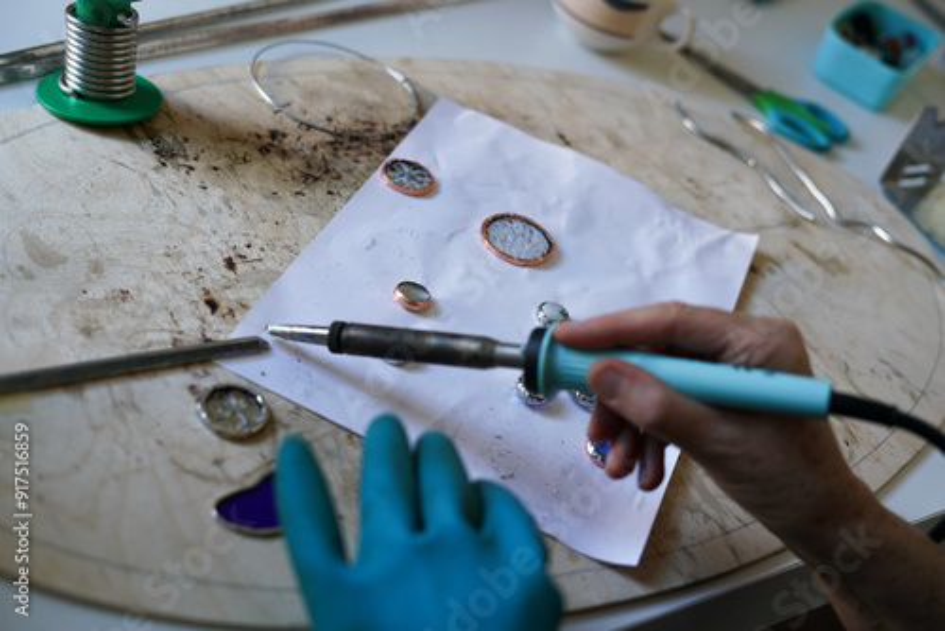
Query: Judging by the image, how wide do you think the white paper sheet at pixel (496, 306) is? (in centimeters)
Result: Close to 20.5 centimeters.
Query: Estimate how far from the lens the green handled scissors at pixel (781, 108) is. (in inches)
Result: About 32.8 inches from the camera.
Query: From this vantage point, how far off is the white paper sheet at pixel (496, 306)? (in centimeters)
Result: Roughly 61.6 centimeters from the viewpoint.
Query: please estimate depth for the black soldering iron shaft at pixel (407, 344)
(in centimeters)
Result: It's roughly 53.0 centimeters from the lens.
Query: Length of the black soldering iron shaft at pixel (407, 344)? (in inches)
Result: Best guess, 4.0 inches.
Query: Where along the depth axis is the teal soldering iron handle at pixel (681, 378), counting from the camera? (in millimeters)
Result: I'd estimate 503 millimeters.
